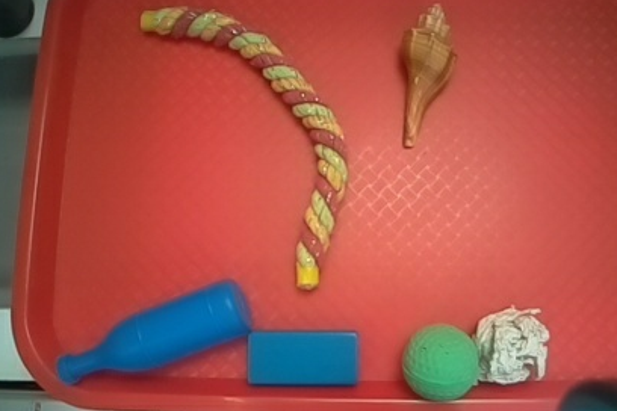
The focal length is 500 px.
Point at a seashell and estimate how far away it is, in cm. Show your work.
Position in the image: (425, 71)
Endpoints: (407, 76), (450, 75)
Span in pixels = √((450 - 407)² + (76 - 75)²) = 43 px
Physical span ≈ 2.7 cm
Depth = focal length · physical span / span in pixels = 500 · 2.7 / 43 = 31.4 cm
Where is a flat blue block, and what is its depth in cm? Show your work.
Position in the image: (304, 358)
Endpoints: (248, 358), (359, 358)
Span in pixels = 359 - 248 = 111 px
Physical span ≈ 6.2 cm
Depth = focal length · physical span / span in pixels = 500 · 6.2 / 111 = 27.9 cm
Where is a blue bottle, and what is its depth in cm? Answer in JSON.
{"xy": [156, 330], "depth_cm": 26.4}
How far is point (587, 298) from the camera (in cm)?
30.2
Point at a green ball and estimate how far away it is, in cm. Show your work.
Position in the image: (442, 361)
Endpoints: (441, 325), (441, 401)
Span in pixels = 401 - 325 = 76 px
Physical span ≈ 4.1 cm
Depth = focal length · physical span / span in pixels = 500 · 4.1 / 76 = 27.0 cm
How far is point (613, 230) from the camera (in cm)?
30.8
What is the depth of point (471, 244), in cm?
30.6
